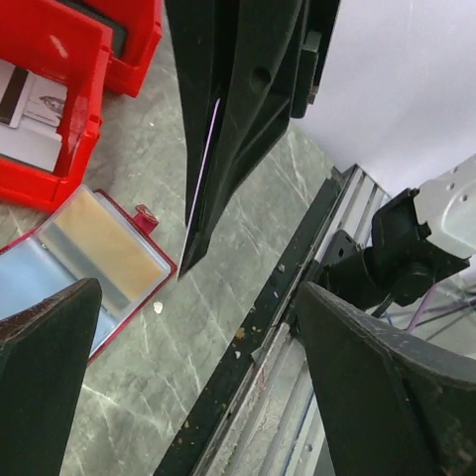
To slip past the red bin near (38, 35) without contact, should the gripper travel along the left or right part of the frame?
right
A puck slides from the red bin near (38, 35) horizontally toward the right border of the image. Will it go over the image's central vertical line?
yes
